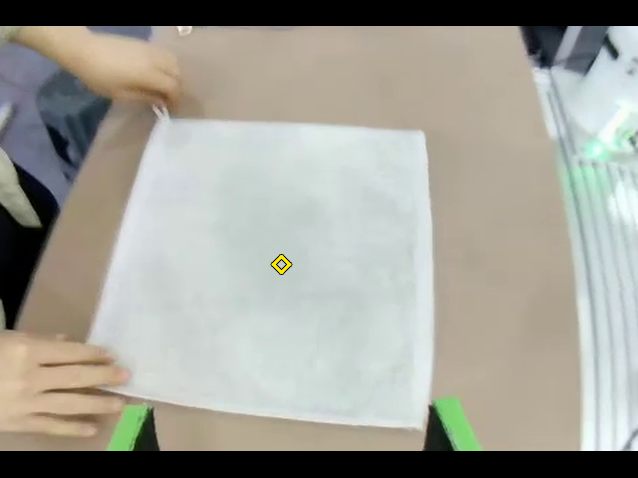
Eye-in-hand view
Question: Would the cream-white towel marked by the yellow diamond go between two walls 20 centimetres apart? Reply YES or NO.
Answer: NO

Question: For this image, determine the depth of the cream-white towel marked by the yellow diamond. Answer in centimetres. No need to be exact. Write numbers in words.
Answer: fifty centimetres

